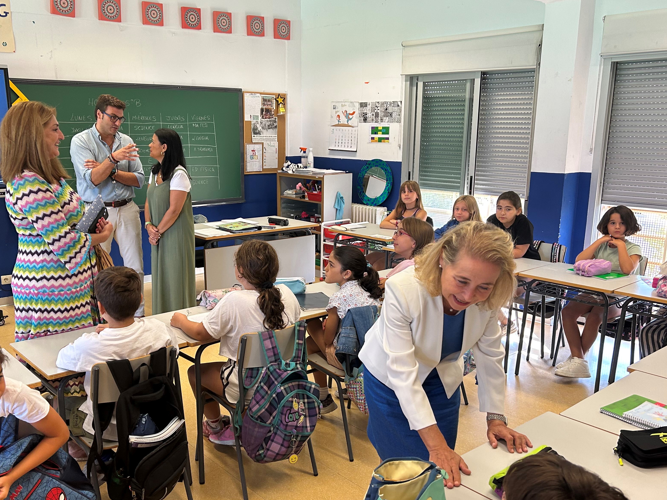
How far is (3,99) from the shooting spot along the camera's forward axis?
504 cm

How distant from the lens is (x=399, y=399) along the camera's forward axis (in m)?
1.68

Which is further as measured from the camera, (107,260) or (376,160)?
(376,160)

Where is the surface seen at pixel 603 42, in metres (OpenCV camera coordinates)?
(2.28, -1.76, 5.13)

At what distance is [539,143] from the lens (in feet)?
17.4

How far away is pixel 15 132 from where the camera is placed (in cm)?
254

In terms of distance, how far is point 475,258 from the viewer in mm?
1571

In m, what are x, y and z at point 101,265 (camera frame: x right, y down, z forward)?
(-1.20, 0.08, 2.99)

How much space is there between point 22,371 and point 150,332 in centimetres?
50

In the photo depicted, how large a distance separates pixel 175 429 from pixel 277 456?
561 millimetres

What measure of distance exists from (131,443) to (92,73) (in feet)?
15.7

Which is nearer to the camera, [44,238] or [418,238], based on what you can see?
[44,238]

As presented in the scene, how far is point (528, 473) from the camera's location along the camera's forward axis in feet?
3.14

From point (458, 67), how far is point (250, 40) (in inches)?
101

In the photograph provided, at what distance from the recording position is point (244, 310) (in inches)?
104

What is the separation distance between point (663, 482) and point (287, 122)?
6.56 meters

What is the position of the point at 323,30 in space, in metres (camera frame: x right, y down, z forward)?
(-0.12, -2.68, 7.28)

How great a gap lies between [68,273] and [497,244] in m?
2.01

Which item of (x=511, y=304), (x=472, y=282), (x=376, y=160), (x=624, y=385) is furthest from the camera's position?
(x=376, y=160)

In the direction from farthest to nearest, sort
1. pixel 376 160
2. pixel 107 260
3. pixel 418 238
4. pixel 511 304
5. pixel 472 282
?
pixel 376 160 > pixel 511 304 > pixel 418 238 > pixel 107 260 > pixel 472 282

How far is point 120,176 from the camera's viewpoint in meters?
4.61

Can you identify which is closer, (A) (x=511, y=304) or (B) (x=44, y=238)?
(B) (x=44, y=238)

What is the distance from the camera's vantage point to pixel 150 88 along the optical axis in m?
6.21
